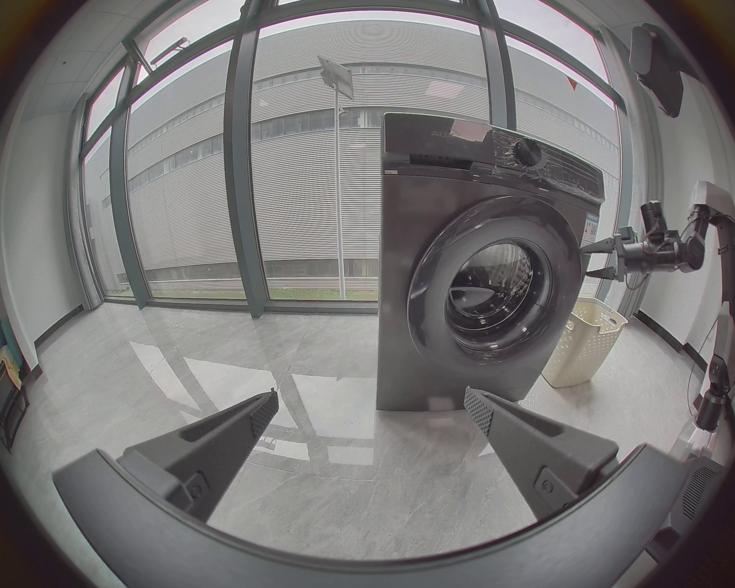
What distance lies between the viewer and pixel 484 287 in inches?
16.92

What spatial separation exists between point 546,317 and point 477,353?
9.04 inches

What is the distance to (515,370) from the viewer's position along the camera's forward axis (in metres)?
0.52

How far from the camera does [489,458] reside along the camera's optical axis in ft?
1.45

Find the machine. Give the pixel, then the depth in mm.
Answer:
(491,283), 424 mm

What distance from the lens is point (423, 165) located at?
31.3cm

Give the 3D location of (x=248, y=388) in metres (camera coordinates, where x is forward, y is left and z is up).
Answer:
(0.700, 0.488, -0.391)

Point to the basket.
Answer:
(584, 341)

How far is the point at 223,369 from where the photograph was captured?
0.78 m

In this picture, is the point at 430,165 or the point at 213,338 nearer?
the point at 430,165

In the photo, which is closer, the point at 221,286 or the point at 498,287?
the point at 498,287

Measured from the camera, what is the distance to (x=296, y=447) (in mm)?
505

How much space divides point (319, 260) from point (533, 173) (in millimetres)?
1106

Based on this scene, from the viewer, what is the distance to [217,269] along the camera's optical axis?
48.15 inches

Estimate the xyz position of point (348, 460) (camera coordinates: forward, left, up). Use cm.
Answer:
(47.9, 5.2, -49.1)

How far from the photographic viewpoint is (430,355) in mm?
490

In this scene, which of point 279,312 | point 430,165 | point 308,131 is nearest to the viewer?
point 430,165

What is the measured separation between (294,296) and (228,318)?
0.49m

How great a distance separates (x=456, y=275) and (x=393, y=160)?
264 millimetres
